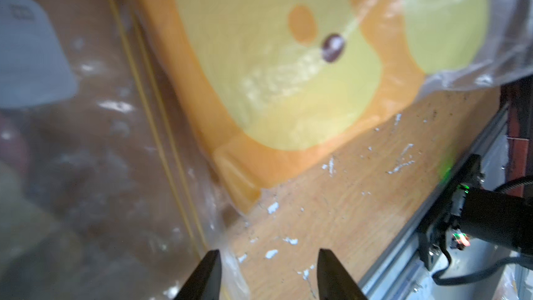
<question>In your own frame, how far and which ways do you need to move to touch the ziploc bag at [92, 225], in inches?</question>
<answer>left 2.7; up 0.9; back 0.1</answer>
